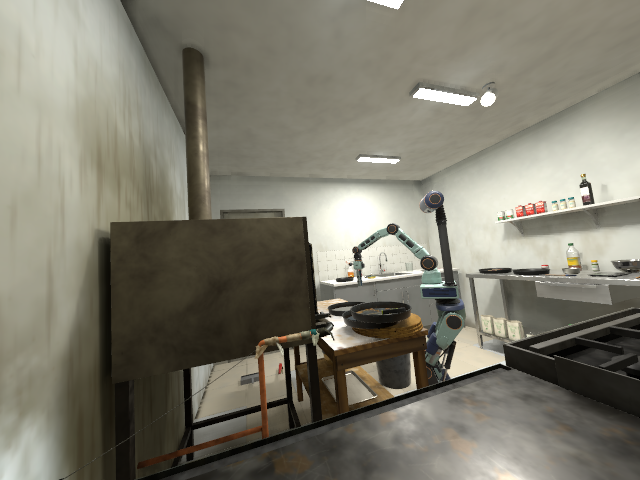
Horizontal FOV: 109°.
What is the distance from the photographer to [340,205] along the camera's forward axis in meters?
3.74

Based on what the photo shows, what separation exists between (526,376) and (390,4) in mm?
1687

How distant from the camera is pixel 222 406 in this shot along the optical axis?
2.06 m

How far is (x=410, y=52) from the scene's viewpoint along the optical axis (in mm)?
1516

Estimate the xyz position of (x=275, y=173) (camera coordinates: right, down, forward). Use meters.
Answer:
(-0.652, -0.975, 3.345)

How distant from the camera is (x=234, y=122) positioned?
2.08 metres

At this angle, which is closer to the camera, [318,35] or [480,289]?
[318,35]

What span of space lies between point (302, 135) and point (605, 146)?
2841 millimetres

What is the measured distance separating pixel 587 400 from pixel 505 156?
3263 millimetres

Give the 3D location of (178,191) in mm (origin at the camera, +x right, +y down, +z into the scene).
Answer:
(-1159, -397, 1868)

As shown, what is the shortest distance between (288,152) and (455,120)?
1837 millimetres

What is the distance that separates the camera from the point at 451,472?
1.300 feet

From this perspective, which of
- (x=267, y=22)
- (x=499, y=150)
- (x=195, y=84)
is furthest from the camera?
(x=499, y=150)

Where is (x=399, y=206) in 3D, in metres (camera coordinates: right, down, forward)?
(1.425, -0.600, 4.088)

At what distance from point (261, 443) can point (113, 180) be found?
1.09 metres

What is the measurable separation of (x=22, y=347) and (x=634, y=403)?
1352 mm

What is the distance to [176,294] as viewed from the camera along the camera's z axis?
2.823ft

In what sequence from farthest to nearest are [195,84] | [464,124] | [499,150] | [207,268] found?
1. [499,150]
2. [464,124]
3. [195,84]
4. [207,268]

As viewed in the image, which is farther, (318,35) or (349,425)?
(318,35)

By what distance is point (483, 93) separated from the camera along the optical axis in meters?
1.99

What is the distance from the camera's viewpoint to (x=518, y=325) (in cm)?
237.2

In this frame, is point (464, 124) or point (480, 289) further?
point (480, 289)

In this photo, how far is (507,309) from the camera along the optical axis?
2933 mm
